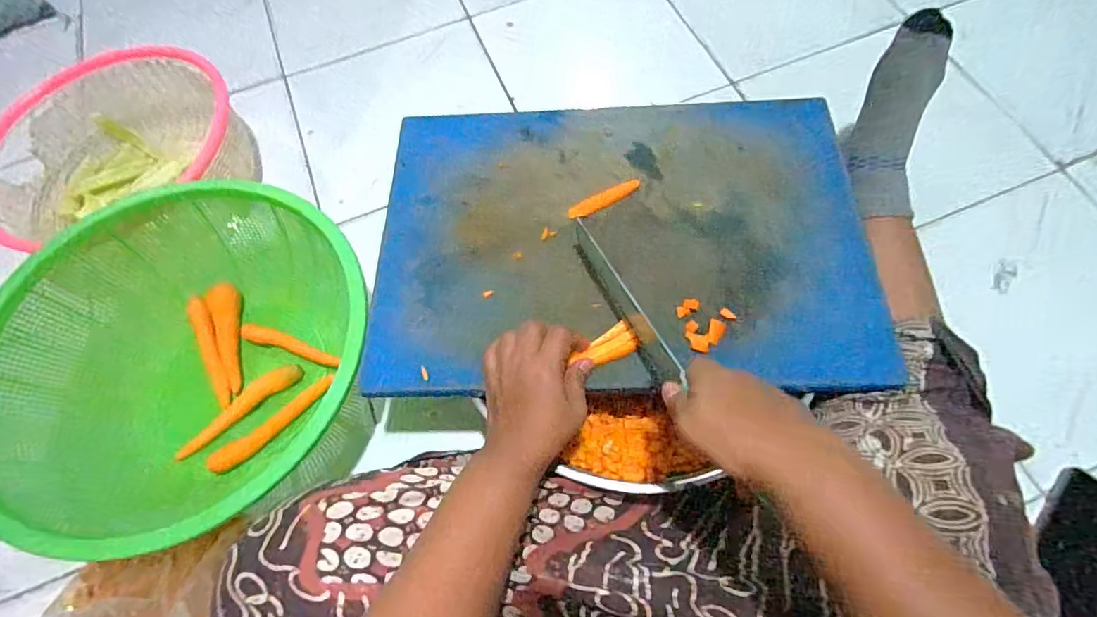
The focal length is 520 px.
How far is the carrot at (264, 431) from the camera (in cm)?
57.9
